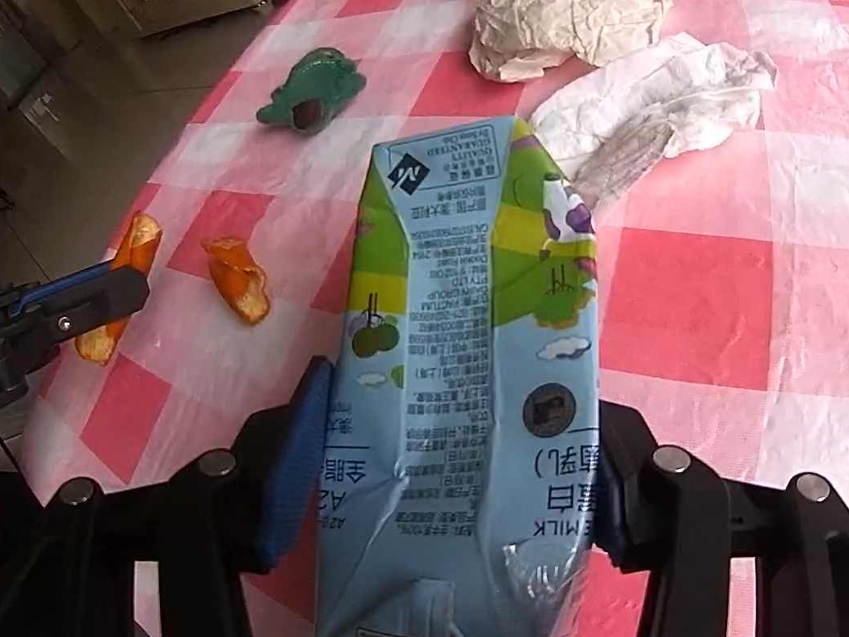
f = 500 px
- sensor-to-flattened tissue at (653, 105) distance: 19 cm.
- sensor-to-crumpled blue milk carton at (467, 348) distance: 10 cm.
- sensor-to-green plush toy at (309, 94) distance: 25 cm.
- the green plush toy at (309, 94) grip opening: 5 cm.
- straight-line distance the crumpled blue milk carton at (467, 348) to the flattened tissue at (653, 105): 14 cm.
